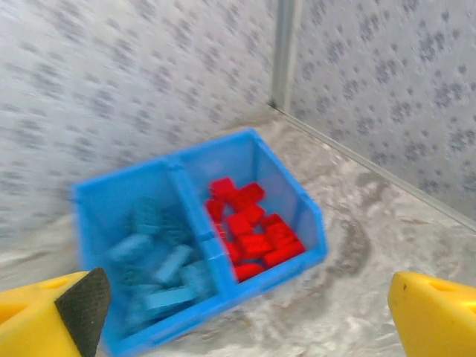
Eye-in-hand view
Camera view: the blue bin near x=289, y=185 left or right of the gripper? Use a full sentence.
Answer:
Relative to the gripper, the blue bin is on the right.
How far ahead of the fingertips, along the gripper's axis, is the blue bin in cm? Use a full sentence.
Answer:
Along the tool axis, the blue bin sits beyond the tool tip by 32.2 centimeters.
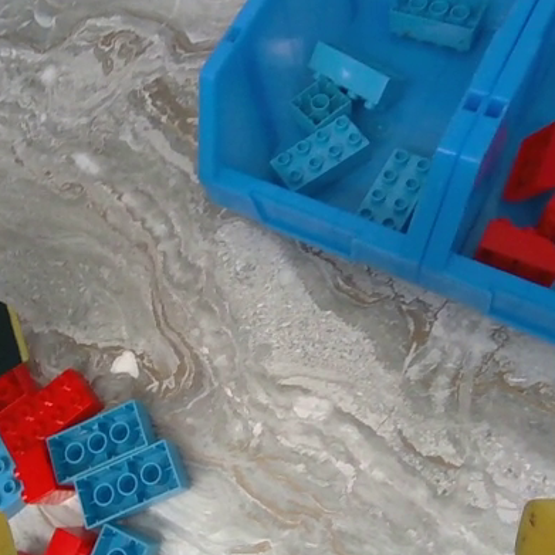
Camera view: the bin near x=314, y=224 left or right of the gripper? Use a full sentence.
Answer:
Relative to the gripper, the bin near x=314, y=224 is on the right.
How far ahead of the fingertips, along the gripper's axis, is the bin near x=314, y=224 in cm? Use a full sentence.
Answer:
Along the tool axis, the bin near x=314, y=224 sits beyond the tool tip by 26.4 centimeters.
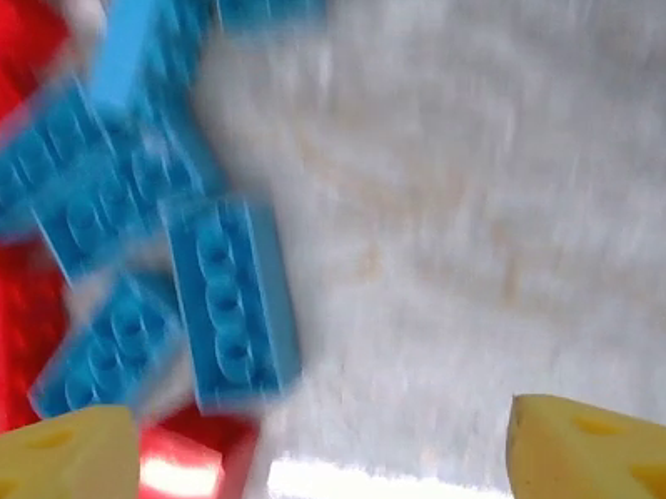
Camera view: the blue lego left or right of the gripper? Use a full sentence.
Answer:
Relative to the gripper, the blue lego is on the left.
How far ahead of the fingertips, along the gripper's axis, is the blue lego in cm? Use a full sentence.
Answer:
Along the tool axis, the blue lego sits beyond the tool tip by 11.2 centimeters.
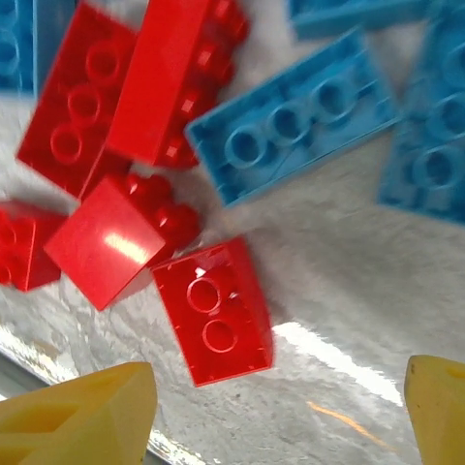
Camera view: the red two-stud brick left or right of the gripper? Use a full sentence.
Answer:
Relative to the gripper, the red two-stud brick is on the left.
How far ahead of the fingertips, along the gripper's axis, is the red two-stud brick in cm? Use a full sentence.
Answer:
Along the tool axis, the red two-stud brick sits beyond the tool tip by 4.3 centimeters.
